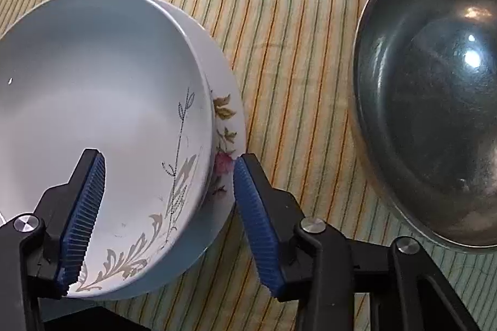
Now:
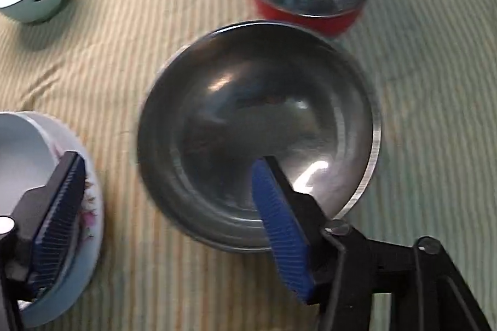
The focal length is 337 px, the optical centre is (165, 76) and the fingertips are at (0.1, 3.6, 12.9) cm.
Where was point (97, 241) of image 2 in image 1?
[229, 195]
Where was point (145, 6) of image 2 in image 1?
out of view
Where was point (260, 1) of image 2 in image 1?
out of view
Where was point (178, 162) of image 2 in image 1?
[377, 100]
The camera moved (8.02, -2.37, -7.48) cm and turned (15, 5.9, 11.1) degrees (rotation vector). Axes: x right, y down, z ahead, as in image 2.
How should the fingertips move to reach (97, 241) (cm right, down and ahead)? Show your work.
Match in image 1: (229, 195)
Lens distortion: too large to triangulate
Depth by eye ≈ 21.4 cm
Right of the camera ≈ -4.8 cm
Down from the camera ≈ 11.7 cm
From the fingertips = (right, down, depth) − fingertips = (-4.8, 11.7, 21.4) − (0.1, 3.6, 12.9) = (-4.9, 8.1, 8.5) cm
Is that point where the fingertips would close? no
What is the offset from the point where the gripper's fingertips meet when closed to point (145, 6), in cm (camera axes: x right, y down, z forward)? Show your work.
Match in image 1: out of view, so can't triangulate
Depth by eye ≈ 34.8 cm
Right of the camera = (x − centre x) × depth / focal length = (145 − 165) × 34.8 / 337 = -2.1 cm
Down from the camera = (y − centre y) × depth / focal length = (6 − 76) × 34.8 / 337 = -7.2 cm
From the fingertips = (right, down, depth) − fingertips = (-2.1, -7.2, 34.8) − (0.1, 3.6, 12.9) = (-2.2, -10.8, 21.9) cm
Is that point where the fingertips would close? no
